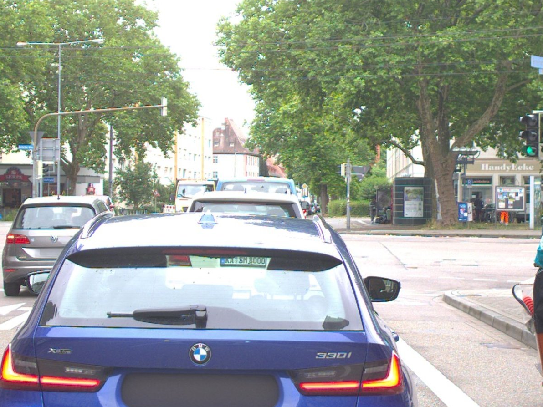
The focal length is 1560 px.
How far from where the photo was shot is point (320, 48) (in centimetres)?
7085

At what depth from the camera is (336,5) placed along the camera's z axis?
240 feet

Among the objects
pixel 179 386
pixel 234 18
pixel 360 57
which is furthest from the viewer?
pixel 234 18

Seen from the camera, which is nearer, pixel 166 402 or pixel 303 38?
pixel 166 402

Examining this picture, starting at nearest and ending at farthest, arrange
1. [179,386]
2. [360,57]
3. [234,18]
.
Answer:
1. [179,386]
2. [360,57]
3. [234,18]

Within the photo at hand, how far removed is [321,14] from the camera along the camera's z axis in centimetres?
7204

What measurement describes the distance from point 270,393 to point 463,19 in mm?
72163

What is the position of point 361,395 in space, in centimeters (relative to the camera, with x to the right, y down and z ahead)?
(34, 71, 580)

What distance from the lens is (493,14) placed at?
79.5 m

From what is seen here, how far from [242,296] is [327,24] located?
66.4 meters

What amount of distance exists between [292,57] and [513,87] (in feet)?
36.0

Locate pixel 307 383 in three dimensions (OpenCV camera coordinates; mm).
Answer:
(133, 662, 5782)

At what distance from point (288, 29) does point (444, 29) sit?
24.8 ft

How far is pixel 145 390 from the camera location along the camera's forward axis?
5764 mm

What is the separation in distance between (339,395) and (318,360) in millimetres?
151

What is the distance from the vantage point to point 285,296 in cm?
656

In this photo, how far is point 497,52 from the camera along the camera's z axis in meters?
68.5

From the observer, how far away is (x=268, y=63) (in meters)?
72.3

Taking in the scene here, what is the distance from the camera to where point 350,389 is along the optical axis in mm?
5777

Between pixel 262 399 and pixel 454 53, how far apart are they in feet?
214

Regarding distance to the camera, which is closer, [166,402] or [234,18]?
[166,402]

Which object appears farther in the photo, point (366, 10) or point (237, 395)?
point (366, 10)

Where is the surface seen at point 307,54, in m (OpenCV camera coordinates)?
(1.76, -7.15, 75.62)
